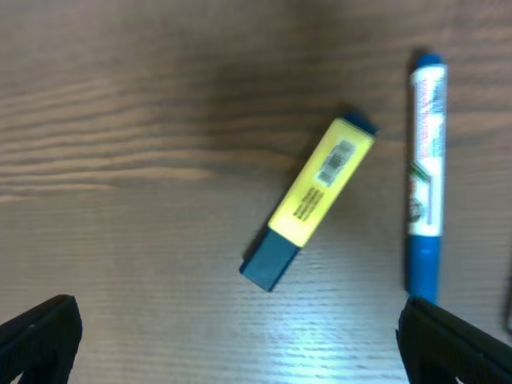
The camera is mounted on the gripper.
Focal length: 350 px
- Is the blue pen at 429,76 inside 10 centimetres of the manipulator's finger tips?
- no
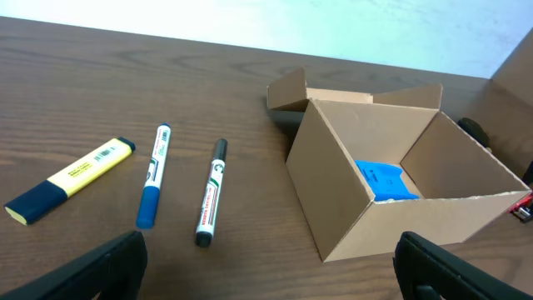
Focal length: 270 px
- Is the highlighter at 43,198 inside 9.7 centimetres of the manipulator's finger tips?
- no
